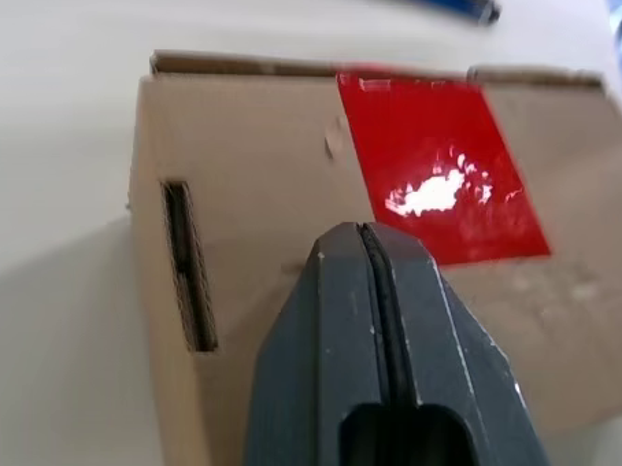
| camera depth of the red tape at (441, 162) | 12.6 centimeters. |
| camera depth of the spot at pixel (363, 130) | 12.4 centimeters. |
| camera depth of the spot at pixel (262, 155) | 11.1 centimeters. |
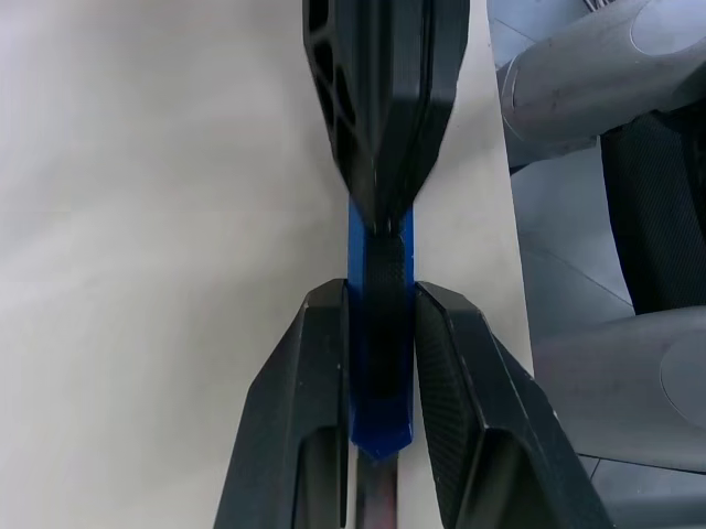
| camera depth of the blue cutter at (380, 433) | 9.0 centimeters. |
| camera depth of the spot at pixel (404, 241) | 9.7 centimeters. |
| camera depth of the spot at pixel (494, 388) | 6.3 centimeters. |
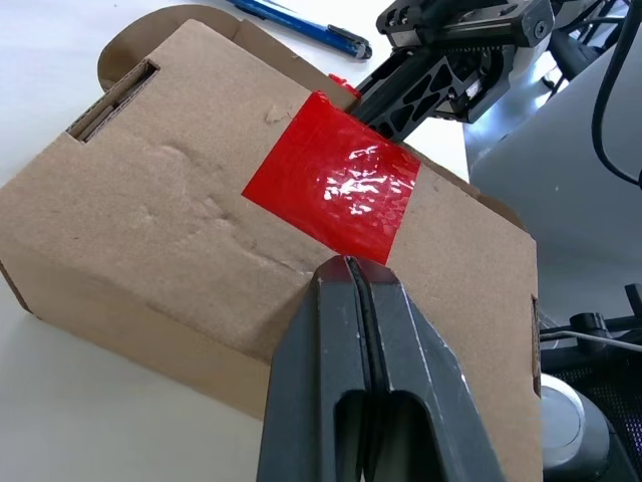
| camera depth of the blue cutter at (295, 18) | 30.3 centimeters. |
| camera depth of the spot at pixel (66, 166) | 9.2 centimeters. |
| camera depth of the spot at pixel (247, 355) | 9.0 centimeters. |
